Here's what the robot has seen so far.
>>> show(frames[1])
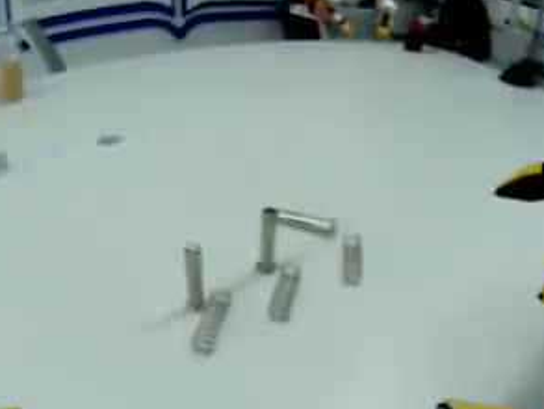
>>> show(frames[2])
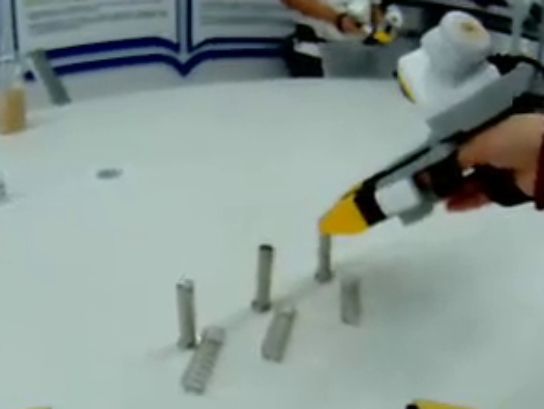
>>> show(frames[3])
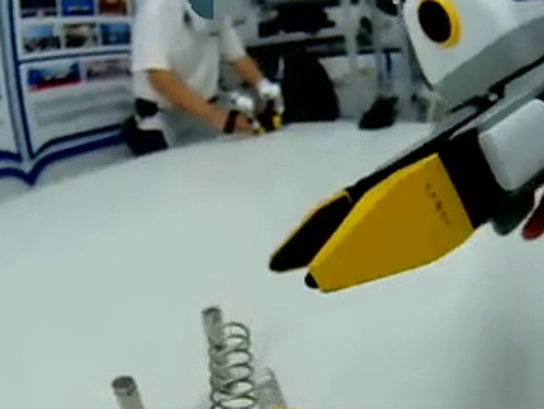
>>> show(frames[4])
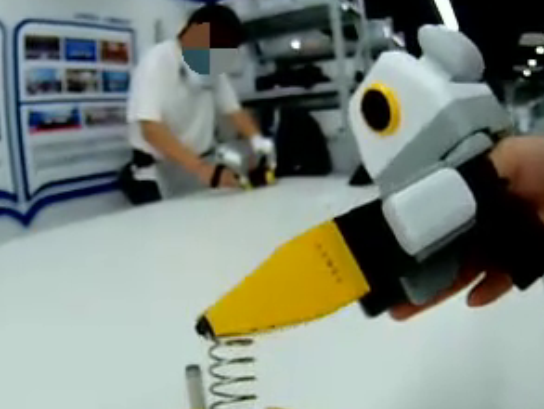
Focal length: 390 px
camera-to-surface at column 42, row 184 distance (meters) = 2.067
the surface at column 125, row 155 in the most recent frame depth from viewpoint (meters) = 2.616
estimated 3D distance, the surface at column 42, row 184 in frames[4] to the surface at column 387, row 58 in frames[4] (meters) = 2.362
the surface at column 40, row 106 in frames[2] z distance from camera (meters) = 1.841
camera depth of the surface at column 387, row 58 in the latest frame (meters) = 0.184
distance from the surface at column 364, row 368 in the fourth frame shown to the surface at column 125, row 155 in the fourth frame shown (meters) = 2.596
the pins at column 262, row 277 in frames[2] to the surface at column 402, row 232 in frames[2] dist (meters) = 0.214
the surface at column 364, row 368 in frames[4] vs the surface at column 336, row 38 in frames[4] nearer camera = surface at column 364, row 368 in frames[4]
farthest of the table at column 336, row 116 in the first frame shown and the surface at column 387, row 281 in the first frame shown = table at column 336, row 116 in the first frame shown
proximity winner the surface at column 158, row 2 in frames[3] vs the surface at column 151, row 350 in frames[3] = surface at column 151, row 350 in frames[3]
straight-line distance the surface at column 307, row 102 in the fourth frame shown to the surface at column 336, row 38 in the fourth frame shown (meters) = 0.870
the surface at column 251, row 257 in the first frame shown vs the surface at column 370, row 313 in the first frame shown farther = surface at column 251, row 257 in the first frame shown
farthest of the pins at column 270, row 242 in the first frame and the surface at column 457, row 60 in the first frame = surface at column 457, row 60 in the first frame
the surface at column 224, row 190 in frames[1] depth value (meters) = 0.433
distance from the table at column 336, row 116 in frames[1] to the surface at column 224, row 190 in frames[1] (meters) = 0.318
